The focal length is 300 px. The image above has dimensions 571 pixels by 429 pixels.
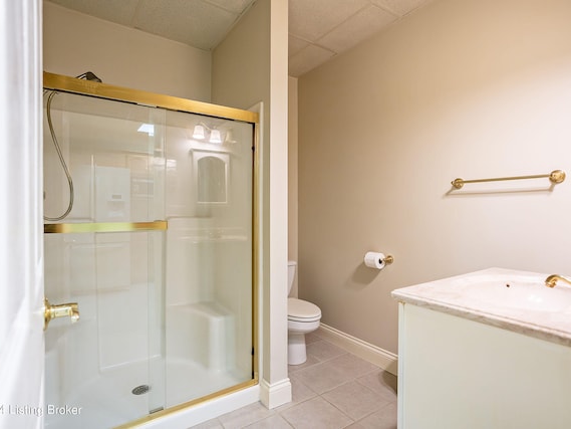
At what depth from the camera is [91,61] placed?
2158mm

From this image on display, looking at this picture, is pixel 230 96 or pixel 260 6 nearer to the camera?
pixel 260 6

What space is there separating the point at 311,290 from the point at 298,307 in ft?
1.88

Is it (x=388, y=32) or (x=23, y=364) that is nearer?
(x=23, y=364)

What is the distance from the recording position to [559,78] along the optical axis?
1.41m

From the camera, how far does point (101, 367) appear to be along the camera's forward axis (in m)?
1.68

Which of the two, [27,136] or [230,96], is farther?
[230,96]

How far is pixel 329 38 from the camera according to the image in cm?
237

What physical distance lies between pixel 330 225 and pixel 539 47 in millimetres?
1798

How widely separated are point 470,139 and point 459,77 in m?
0.39

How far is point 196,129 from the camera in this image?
183cm

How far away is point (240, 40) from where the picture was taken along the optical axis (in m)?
2.16

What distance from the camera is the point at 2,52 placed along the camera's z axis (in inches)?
10.7

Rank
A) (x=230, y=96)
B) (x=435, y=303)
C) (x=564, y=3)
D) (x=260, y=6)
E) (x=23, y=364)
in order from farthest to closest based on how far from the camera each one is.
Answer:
1. (x=230, y=96)
2. (x=260, y=6)
3. (x=564, y=3)
4. (x=435, y=303)
5. (x=23, y=364)

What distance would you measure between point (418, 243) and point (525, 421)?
1.31 meters

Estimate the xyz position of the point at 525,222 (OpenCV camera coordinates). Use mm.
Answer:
(1261, 42, 1530)

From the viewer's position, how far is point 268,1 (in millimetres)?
1822

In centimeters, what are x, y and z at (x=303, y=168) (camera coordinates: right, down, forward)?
(19, -48, 304)

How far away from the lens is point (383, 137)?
7.41 feet

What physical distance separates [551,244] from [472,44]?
1.22 m

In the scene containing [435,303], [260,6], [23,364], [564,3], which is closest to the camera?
[23,364]

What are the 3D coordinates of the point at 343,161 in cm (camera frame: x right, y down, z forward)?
(51, -47, 259)

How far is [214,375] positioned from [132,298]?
69cm
